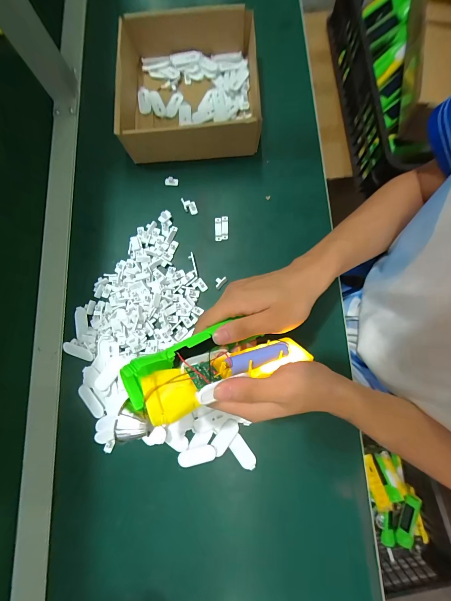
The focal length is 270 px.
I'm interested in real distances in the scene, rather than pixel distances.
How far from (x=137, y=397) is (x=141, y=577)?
26.2 centimetres

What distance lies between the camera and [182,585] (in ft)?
1.06

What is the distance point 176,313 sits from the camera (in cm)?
37.8

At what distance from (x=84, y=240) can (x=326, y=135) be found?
660mm

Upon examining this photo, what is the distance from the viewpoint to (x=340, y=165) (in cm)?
69.4

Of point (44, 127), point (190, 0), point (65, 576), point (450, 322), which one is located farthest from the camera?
point (190, 0)

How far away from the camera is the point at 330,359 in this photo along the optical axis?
1.188 feet

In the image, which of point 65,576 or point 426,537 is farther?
point 426,537

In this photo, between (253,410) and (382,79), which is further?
(382,79)

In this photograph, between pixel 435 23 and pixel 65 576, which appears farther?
pixel 435 23

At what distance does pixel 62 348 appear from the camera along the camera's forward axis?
1.226 feet

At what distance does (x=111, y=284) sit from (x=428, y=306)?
0.39 metres

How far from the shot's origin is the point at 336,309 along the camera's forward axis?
1.211 feet

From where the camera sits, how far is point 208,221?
0.41 m

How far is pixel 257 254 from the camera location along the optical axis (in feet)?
1.31

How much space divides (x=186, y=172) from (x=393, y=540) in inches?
52.38

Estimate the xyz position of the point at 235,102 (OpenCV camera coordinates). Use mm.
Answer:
(17, -323, 435)

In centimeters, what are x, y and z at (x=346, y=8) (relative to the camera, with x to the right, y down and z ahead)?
(33.8, -81.4, 74.7)

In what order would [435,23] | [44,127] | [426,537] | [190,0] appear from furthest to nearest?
[426,537]
[190,0]
[435,23]
[44,127]

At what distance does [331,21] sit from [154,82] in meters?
0.70

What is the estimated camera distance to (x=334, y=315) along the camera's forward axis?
0.37 metres

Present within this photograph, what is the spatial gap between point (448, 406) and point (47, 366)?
1.581ft

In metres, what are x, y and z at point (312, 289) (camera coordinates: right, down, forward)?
(0.091, -0.011, 0.280)
